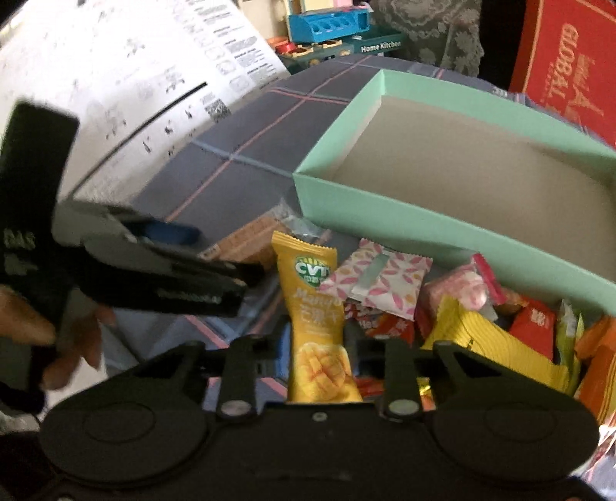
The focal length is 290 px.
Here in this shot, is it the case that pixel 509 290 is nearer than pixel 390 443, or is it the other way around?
pixel 390 443

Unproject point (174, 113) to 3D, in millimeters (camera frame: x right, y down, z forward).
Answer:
(-243, -236, 397)

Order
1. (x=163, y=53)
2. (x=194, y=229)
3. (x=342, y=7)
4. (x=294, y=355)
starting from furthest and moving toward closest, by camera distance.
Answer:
(x=342, y=7) → (x=163, y=53) → (x=194, y=229) → (x=294, y=355)

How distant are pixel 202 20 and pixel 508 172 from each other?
62.2cm

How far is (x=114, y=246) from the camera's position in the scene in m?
0.114

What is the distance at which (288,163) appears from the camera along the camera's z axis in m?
0.301

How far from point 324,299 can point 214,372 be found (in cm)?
6.5

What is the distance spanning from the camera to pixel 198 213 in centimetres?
27.5

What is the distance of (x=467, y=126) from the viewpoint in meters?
0.307

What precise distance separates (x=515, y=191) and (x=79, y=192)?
22.56 inches

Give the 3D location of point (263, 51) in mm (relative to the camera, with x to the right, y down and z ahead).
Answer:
(-126, -459, 521)

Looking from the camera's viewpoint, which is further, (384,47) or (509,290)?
(384,47)

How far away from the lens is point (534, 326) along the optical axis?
15.7 cm

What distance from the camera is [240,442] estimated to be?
4.4 centimetres

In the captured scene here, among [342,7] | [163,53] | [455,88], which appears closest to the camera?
[455,88]

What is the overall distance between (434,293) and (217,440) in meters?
0.159

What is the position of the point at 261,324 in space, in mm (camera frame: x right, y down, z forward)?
(-42, 51, 200)

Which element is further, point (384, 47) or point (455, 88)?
point (384, 47)

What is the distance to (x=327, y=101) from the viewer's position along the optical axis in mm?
378

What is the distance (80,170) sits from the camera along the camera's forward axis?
31.1cm

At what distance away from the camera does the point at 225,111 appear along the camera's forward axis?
460 mm

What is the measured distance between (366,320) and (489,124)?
31.6 cm

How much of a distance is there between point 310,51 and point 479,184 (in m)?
0.662
